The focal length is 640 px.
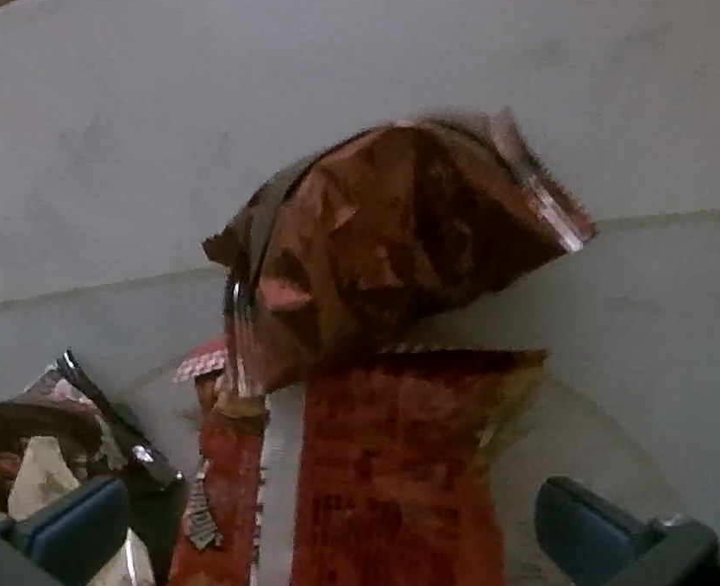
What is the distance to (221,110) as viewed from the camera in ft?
0.761

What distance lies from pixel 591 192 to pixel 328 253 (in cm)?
9.6

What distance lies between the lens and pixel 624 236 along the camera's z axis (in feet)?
0.609

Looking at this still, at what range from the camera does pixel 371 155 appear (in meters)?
0.143

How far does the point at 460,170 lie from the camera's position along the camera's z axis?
13.9cm

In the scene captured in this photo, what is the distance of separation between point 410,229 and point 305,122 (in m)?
0.095

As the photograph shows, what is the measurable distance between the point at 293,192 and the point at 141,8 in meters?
0.177

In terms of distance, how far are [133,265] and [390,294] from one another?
0.110m

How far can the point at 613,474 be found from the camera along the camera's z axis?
0.537 feet

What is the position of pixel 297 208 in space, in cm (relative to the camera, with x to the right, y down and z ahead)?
(-1.4, -2.0, 14.7)

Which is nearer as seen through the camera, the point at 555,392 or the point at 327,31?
the point at 555,392

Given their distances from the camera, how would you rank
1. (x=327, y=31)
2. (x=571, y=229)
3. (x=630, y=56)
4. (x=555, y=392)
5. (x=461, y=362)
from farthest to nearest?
(x=327, y=31) > (x=630, y=56) > (x=555, y=392) > (x=461, y=362) > (x=571, y=229)

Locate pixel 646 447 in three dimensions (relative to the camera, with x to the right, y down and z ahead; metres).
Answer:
(0.080, 0.042, 0.164)

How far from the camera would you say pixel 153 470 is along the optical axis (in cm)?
18.3

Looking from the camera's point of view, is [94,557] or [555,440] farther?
[555,440]

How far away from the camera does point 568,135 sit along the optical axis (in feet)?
0.659

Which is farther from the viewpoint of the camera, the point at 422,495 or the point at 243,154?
the point at 243,154

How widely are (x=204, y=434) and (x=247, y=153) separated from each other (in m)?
0.107

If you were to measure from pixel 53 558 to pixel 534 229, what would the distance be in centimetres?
11.2

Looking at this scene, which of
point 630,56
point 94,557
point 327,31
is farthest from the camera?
point 327,31

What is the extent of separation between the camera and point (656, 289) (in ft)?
0.585

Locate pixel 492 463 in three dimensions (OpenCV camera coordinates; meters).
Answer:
(0.037, 0.047, 0.171)

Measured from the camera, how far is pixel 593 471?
0.165m
